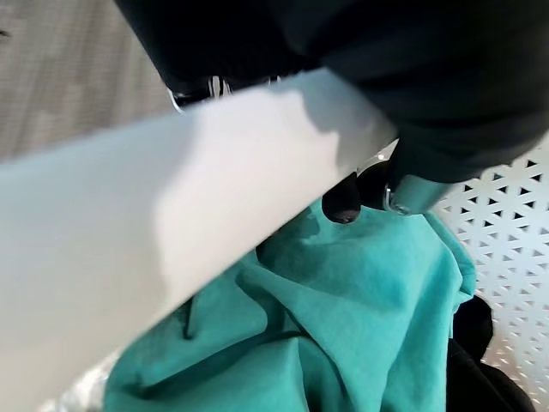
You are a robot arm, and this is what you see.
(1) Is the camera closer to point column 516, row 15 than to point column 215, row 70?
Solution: yep
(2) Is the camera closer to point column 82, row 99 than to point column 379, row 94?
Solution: nope
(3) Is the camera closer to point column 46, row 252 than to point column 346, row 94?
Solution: yep
